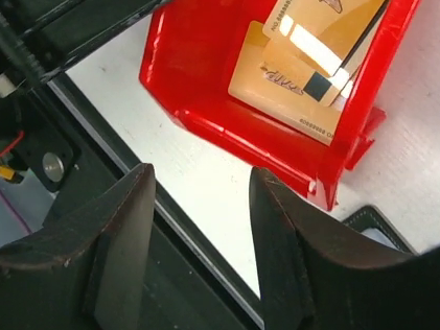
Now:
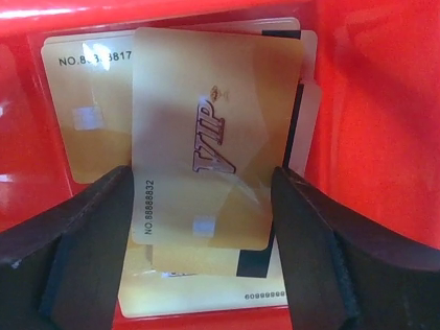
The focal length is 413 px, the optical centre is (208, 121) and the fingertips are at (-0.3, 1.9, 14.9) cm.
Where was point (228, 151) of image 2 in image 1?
out of view
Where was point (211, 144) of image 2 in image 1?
out of view
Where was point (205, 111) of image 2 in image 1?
out of view
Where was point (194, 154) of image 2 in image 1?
out of view
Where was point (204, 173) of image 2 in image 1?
[323, 4]
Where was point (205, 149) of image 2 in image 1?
out of view
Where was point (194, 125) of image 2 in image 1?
out of view
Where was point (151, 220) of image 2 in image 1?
[278, 21]
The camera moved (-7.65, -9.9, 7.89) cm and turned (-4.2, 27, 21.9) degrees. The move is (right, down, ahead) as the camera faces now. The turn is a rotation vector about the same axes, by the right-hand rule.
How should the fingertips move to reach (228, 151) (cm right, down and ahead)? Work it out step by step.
Match in image 1: out of view, so can't triangulate
Depth by eye ~ 14.2 cm
Right of the camera = (x - centre x) * depth / focal length = (228 - 208) * 14.2 / 413 = 0.7 cm
Down from the camera = (y - centre y) * depth / focal length = (151 - 121) * 14.2 / 413 = 1.0 cm
From the fingertips = (right, down, depth) - fingertips = (0.7, 1.0, 14.2) - (-0.3, 1.9, 14.9) = (1.0, -0.9, -0.7) cm
Would the fingertips close on that exact spot? maybe
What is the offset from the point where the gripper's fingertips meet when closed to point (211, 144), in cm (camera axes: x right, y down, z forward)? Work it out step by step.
Match in image 1: out of view, so can't triangulate
Depth by eye ~ 14.0 cm
Right of the camera = (x - centre x) * depth / focal length = (211 - 208) * 14.0 / 413 = 0.1 cm
Down from the camera = (y - centre y) * depth / focal length = (144 - 121) * 14.0 / 413 = 0.8 cm
From the fingertips = (right, down, depth) - fingertips = (0.1, 0.8, 14.0) - (-0.3, 1.9, 14.9) = (0.4, -1.1, -0.9) cm
Would the fingertips close on that exact spot? maybe
